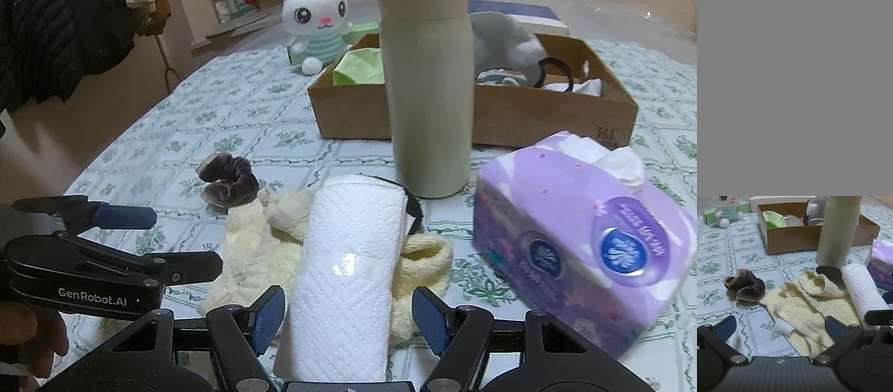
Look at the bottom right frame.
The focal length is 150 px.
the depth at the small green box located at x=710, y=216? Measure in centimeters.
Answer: 41.3
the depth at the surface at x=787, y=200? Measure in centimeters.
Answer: 51.2
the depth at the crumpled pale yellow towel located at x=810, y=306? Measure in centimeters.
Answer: 20.6
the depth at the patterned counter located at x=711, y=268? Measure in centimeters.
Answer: 26.7
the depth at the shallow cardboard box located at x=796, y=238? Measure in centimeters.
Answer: 29.8
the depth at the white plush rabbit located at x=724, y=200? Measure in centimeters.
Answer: 34.9
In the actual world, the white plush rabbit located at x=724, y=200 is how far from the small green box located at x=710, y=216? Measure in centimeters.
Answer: 11.4
